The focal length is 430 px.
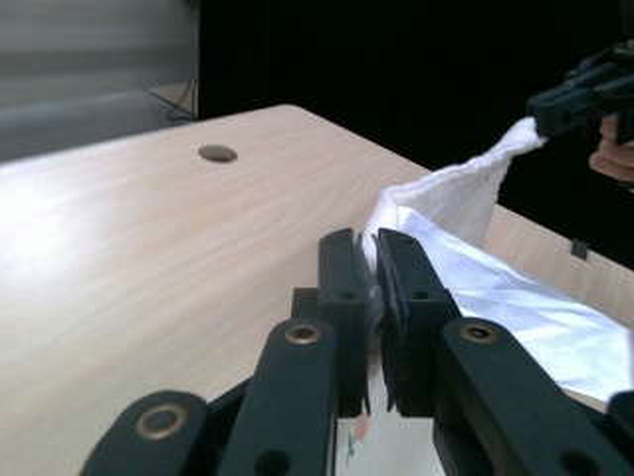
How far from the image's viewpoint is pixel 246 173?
526mm

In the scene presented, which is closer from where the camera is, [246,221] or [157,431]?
[157,431]

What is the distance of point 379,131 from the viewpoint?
4.335 feet

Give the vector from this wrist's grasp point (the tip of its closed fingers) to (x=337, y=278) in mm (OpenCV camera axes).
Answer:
(-8, 1, -27)

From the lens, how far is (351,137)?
694 millimetres

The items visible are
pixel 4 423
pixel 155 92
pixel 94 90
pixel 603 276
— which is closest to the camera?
pixel 4 423

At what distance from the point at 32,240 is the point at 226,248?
15.9 cm

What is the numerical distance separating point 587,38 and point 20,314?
3.853ft

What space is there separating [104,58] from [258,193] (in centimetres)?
141.5

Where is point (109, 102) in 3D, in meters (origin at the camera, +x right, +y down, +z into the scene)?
(-0.956, -0.628, 1.999)

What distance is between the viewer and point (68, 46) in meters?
1.447

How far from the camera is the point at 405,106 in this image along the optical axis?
124.6cm

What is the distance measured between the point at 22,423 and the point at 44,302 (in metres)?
0.095

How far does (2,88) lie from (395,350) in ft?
5.581

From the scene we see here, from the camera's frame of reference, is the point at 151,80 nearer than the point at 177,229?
No

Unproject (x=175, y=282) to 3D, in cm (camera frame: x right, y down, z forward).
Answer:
(-11.7, 3.7, 35.7)

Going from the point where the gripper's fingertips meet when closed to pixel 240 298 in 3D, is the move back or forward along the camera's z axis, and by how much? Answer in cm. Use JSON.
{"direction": "forward", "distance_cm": 24.6}

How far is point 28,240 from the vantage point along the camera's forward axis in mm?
359

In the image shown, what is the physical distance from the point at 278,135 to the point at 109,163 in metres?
0.242

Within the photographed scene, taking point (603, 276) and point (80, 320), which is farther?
point (603, 276)

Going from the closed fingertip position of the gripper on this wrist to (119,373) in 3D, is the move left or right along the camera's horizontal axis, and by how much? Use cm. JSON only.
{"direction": "left", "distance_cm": 14.0}

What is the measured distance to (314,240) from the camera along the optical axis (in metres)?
0.446

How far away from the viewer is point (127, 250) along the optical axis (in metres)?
0.375

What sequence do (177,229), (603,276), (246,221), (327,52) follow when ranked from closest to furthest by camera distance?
(177,229) → (246,221) → (603,276) → (327,52)

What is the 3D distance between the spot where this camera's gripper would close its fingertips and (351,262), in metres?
0.022

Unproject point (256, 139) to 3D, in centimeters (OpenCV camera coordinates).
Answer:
(-8.5, -13.9, 61.0)

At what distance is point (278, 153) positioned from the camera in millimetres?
591
